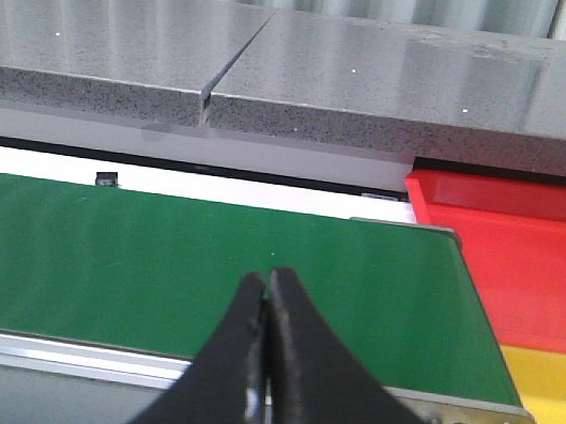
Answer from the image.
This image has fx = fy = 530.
Question: Does the yellow tray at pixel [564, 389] lie left or right of the jaws?
Answer: right

Question: What distance along the pointing axis separates the jaws from the green conveyor belt? (Unit: centimeters) Digits only.
Answer: 16.8

Question: Does pointing the jaws straight at the yellow tray require an upward or a downward shift in the gripper camera image?
Answer: down

